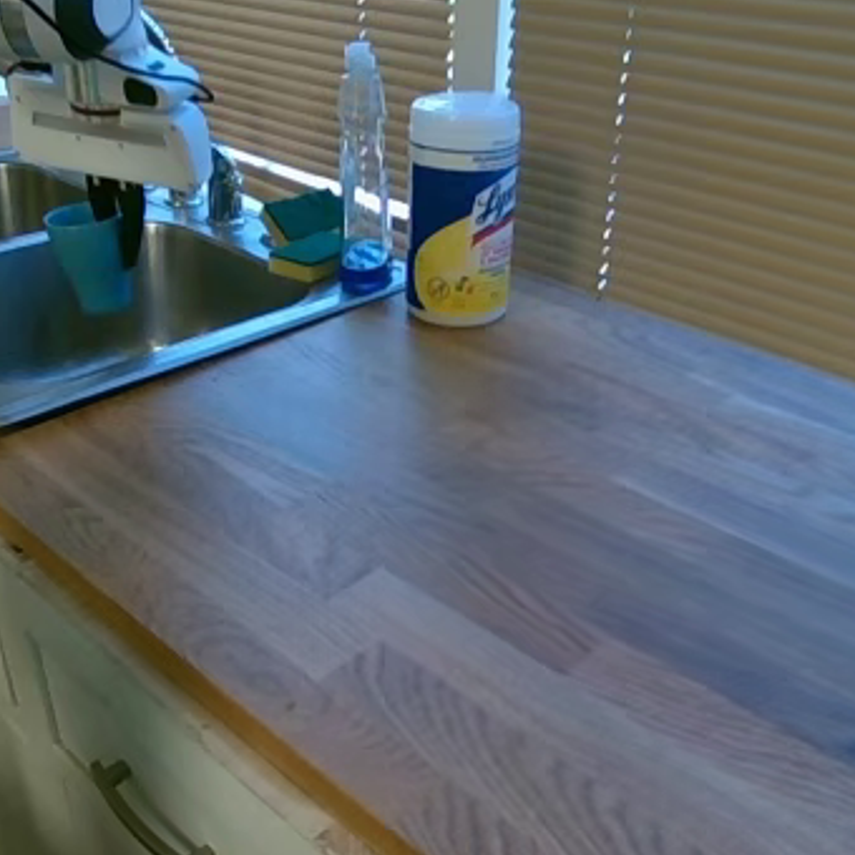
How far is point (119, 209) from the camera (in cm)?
98.6
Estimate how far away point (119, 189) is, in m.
0.969
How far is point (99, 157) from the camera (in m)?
0.946
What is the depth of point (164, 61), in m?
0.904
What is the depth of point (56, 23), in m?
0.756
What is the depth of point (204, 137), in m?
0.915
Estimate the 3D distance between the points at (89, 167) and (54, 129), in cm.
4.6
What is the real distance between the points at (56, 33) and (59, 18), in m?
0.012
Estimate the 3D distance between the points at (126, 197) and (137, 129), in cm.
7.6
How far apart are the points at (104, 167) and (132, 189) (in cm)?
3.2
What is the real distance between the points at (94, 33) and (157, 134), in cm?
14.3
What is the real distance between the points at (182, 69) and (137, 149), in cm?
8.4
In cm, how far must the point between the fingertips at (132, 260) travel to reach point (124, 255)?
1.5
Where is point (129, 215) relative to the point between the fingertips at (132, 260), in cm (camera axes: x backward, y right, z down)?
4.5, 0.9, -3.5
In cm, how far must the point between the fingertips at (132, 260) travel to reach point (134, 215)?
6.0
